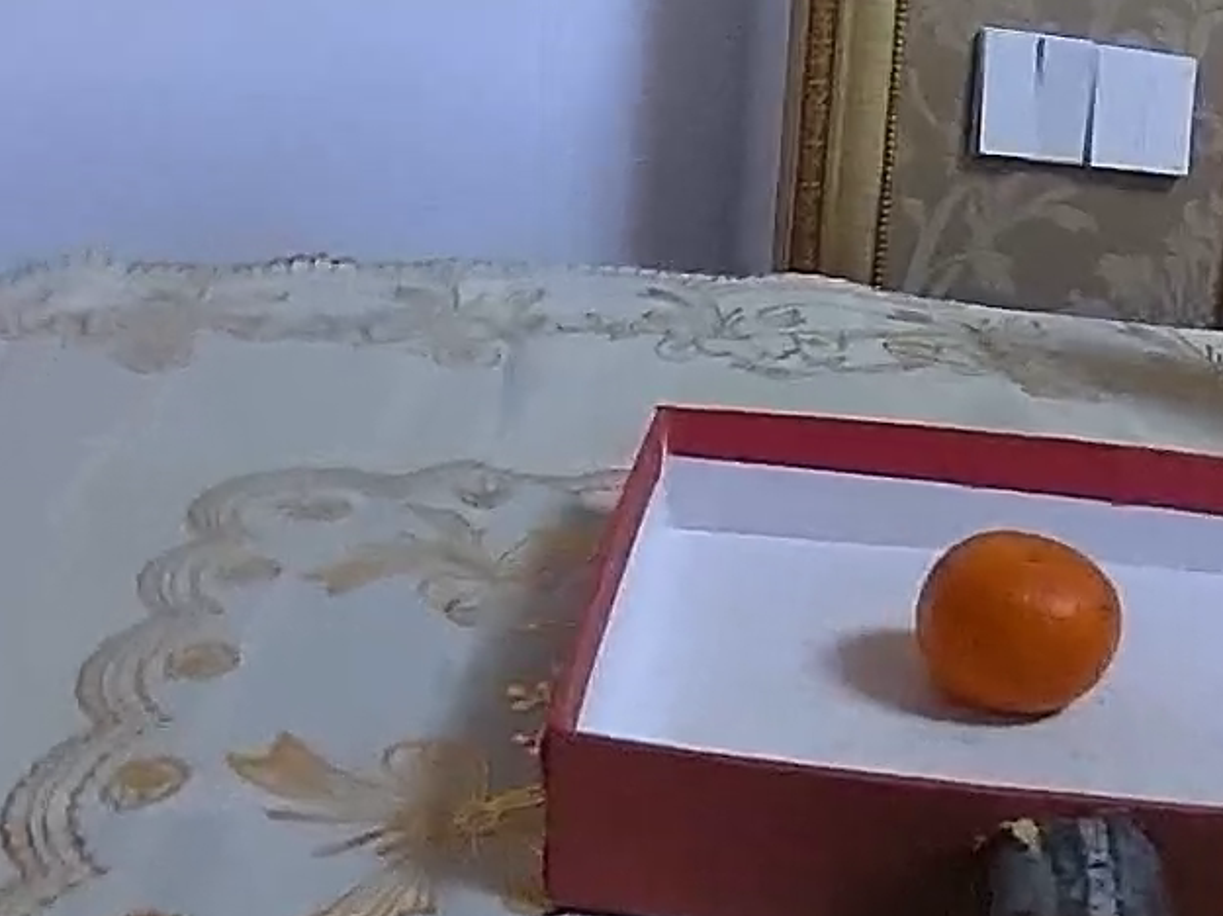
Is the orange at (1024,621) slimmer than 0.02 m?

no

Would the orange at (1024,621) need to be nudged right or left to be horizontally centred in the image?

left

